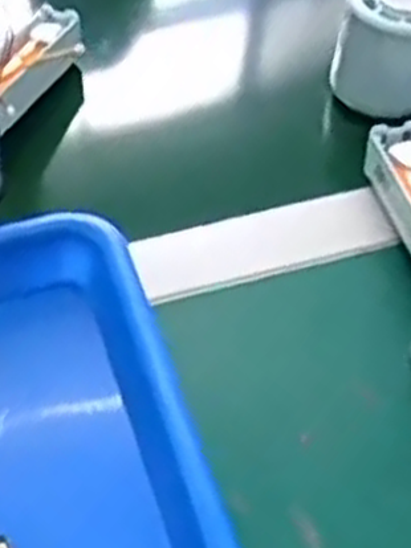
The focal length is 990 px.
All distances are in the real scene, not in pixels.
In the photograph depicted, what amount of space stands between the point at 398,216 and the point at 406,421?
0.343 ft

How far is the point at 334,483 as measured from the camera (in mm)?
414

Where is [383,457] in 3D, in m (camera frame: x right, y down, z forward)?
(0.075, 0.078, 0.426)

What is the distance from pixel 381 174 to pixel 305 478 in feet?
0.557

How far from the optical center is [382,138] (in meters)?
0.514

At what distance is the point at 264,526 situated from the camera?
39.9cm

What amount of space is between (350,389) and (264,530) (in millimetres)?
78

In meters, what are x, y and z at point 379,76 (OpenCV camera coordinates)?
(0.094, -0.107, 0.556)

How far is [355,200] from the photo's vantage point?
52.5cm

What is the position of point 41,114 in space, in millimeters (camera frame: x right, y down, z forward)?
(-99, -97, 601)

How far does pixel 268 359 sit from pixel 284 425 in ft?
0.104

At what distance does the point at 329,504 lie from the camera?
0.409 m

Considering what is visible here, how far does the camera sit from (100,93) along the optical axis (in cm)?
192.6

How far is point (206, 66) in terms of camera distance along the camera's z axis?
5.707ft

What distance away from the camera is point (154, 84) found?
1.835 metres

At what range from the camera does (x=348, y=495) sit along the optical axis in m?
0.413
